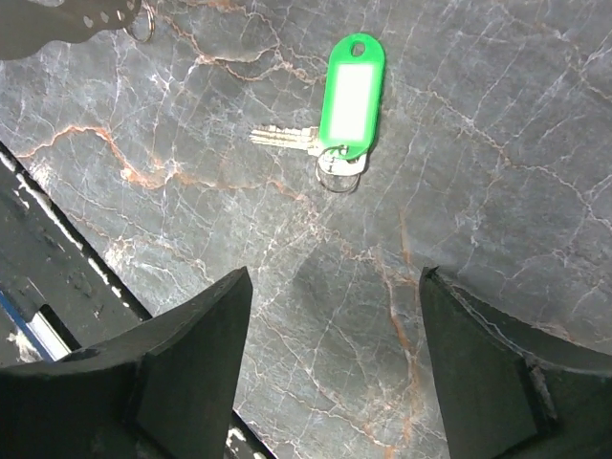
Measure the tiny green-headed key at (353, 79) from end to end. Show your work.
Physical span: about 4.8 cm
Edge pixels: (343, 158), (360, 33)
Span in the image = sqrt((360 - 343)^2 + (158 - 33)^2) = 126 px
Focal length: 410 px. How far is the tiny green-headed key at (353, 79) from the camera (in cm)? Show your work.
Depth = focal length * physical span / span in the image = 410 * 4.8 / 126 = 15.6 cm
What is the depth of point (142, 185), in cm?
19.6
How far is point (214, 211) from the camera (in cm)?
18.4
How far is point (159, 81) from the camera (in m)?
0.19
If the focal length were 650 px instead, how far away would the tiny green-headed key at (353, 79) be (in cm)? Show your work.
Depth = focal length * physical span / span in the image = 650 * 4.8 / 126 = 24.8 cm
